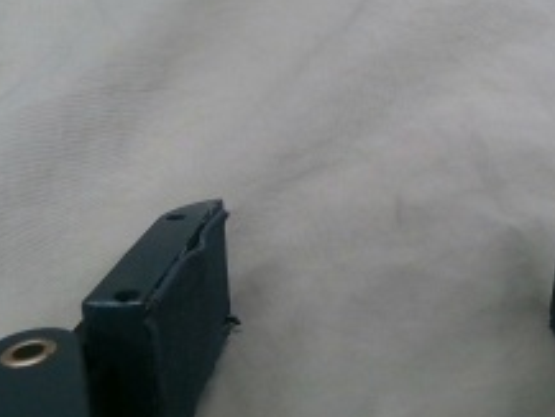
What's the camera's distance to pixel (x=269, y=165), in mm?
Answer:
113 millimeters.
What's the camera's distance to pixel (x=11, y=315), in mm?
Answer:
104 millimeters.
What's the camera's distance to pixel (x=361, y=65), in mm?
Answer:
138 millimeters.
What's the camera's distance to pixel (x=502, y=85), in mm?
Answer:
133 millimeters.
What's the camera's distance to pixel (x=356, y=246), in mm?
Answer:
101 millimeters.
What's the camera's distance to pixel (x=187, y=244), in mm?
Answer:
83 millimeters.
